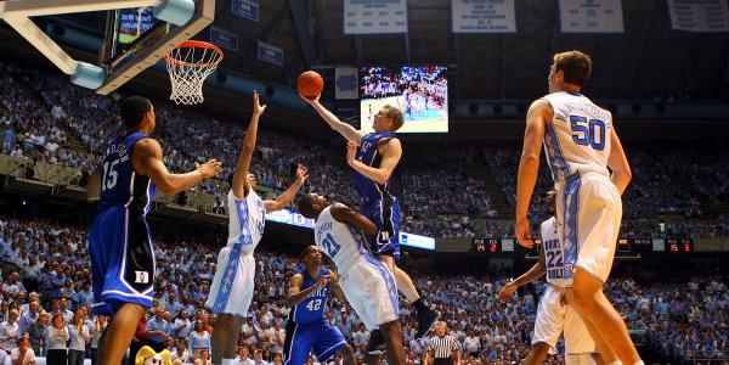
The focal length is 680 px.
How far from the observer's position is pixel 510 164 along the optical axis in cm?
3544

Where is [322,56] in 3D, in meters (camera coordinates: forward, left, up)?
(32.38, 2.00, 6.01)

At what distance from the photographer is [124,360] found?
10.5m

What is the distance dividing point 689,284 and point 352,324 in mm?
17345

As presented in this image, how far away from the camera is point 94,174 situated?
484 centimetres

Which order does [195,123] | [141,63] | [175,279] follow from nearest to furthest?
[141,63]
[175,279]
[195,123]

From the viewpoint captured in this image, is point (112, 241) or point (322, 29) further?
point (322, 29)

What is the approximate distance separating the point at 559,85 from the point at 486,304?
22.0 metres

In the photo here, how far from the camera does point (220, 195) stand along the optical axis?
25000 mm

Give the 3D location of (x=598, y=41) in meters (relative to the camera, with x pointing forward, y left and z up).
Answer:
(31.56, -10.91, 6.54)

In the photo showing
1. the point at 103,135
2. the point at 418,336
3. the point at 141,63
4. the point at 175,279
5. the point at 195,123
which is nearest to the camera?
the point at 418,336

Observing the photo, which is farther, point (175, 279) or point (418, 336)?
point (175, 279)

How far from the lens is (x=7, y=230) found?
1702 cm

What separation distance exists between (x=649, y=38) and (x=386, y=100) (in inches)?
503

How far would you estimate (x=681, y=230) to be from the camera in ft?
99.9

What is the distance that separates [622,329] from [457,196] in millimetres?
29944

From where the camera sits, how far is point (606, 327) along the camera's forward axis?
12.2 feet

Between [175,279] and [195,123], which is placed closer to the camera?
[175,279]

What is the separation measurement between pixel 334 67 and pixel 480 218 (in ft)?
32.1

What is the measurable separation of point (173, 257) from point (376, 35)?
15786 millimetres

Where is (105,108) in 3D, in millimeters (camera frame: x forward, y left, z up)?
(25391, 9730, 2757)

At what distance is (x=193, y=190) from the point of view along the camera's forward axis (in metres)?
23.9

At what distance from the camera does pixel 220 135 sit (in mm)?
29734
